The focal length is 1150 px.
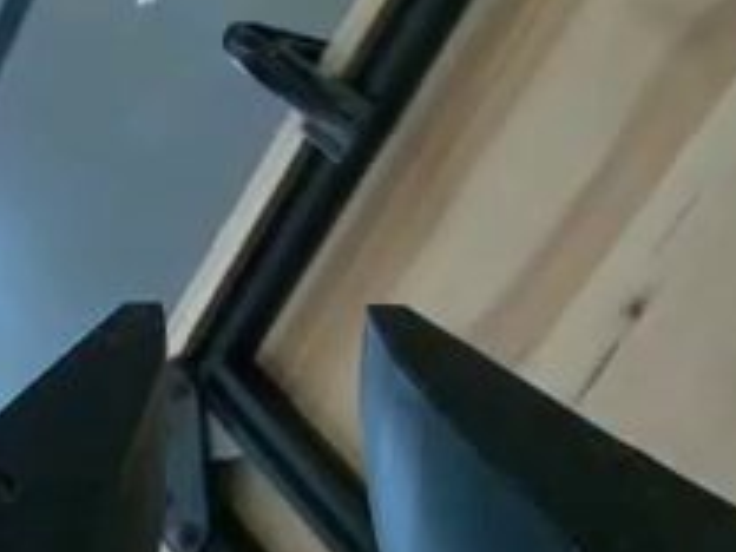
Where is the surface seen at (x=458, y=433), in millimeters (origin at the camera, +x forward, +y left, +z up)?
(83, -6, -11)

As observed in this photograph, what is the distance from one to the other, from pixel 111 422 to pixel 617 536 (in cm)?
3.3

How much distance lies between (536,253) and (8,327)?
1.707m

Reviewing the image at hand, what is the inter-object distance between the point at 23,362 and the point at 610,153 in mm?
1695

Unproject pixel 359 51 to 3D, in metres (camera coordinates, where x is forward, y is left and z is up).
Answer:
(0.434, 0.004, 0.085)

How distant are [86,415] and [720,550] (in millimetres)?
40

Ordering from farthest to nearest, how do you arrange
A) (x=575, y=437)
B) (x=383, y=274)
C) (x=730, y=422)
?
1. (x=383, y=274)
2. (x=730, y=422)
3. (x=575, y=437)

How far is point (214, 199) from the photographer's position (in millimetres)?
1676

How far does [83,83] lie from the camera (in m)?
1.854

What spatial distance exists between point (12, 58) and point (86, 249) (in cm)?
41.3

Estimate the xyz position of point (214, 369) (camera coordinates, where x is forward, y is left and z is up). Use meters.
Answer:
(0.469, 0.064, -0.038)

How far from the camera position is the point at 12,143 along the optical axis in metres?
1.972

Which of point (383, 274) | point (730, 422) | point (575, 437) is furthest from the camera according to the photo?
point (383, 274)

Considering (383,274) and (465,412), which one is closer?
(465,412)

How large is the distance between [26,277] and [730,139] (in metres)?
1.712

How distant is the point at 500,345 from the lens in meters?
0.417

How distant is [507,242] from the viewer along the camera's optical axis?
41.6cm

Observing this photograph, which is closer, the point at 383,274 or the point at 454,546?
the point at 454,546

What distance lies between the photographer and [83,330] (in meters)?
1.842

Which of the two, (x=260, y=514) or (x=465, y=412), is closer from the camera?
(x=465, y=412)

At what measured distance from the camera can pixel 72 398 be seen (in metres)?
0.081

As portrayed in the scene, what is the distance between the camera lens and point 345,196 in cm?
45.1

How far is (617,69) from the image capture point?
0.394 metres
